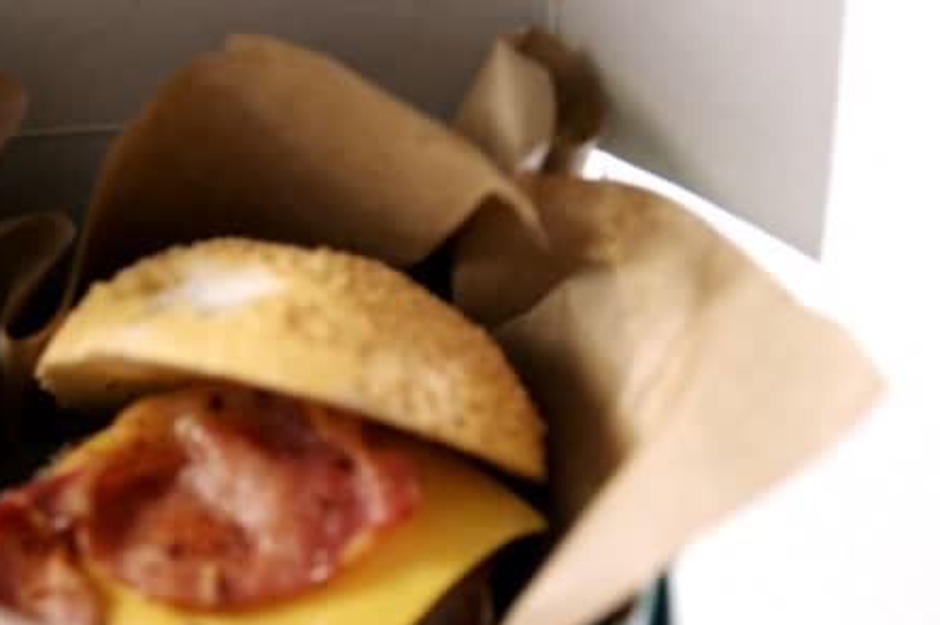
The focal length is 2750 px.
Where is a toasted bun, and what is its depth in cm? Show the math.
Position in the image: (298, 345)
Edges: (77, 307), (519, 383)
Size in the image = sqrt((519 - 77)^2 + (383 - 307)^2) = 448 px
Physical size ≈ 9.3 cm
Distance from the camera = focal length * physical size / size in the image = 2750 * 9.3 / 448 = 57.1 cm
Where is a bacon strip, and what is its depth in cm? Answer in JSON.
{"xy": [200, 507], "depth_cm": 55.9}
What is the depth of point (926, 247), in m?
0.671
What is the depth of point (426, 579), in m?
0.546
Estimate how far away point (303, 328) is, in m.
0.556
